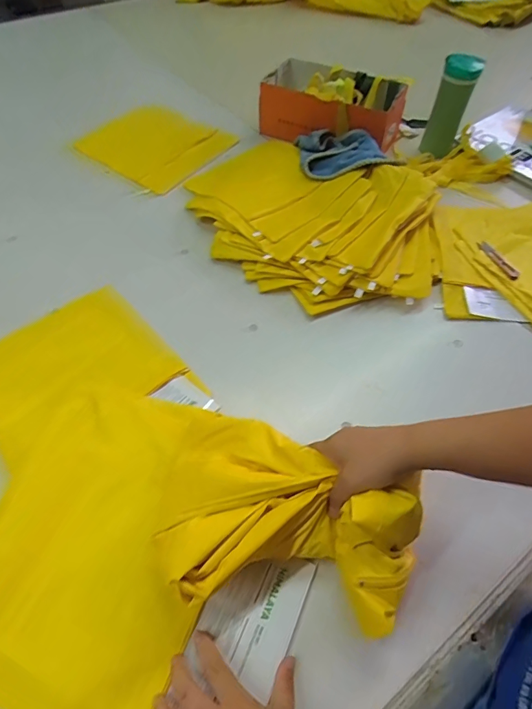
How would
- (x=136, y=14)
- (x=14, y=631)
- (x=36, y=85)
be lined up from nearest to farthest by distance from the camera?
(x=14, y=631) → (x=36, y=85) → (x=136, y=14)

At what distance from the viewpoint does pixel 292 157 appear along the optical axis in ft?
2.84

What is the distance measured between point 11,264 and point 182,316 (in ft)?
1.12

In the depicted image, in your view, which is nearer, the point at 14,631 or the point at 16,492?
the point at 14,631

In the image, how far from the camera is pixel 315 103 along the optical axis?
2.848 ft

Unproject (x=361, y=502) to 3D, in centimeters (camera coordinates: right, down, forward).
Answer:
(8.9, 13.7, 38.7)

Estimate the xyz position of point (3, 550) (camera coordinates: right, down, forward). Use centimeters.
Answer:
(-30.0, 22.4, 47.6)

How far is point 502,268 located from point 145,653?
81.0 centimetres

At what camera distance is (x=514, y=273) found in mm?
768

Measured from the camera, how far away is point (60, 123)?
1.45 metres

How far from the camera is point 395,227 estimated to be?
72.8 cm

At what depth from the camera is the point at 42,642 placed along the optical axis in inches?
16.67

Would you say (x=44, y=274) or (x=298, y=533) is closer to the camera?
(x=298, y=533)

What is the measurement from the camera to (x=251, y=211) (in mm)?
926

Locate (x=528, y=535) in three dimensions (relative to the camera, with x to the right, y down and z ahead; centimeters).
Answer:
(33.2, 22.9, 52.7)

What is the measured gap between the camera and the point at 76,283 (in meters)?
0.75

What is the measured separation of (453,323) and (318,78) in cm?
66.9

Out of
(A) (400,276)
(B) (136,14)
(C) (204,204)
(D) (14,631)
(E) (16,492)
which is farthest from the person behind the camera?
(B) (136,14)

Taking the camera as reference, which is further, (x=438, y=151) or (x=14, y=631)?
(x=438, y=151)

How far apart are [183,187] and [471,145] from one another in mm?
694

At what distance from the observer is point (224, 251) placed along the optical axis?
0.75 meters

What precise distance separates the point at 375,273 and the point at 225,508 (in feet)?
1.49

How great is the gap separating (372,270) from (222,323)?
0.860 ft
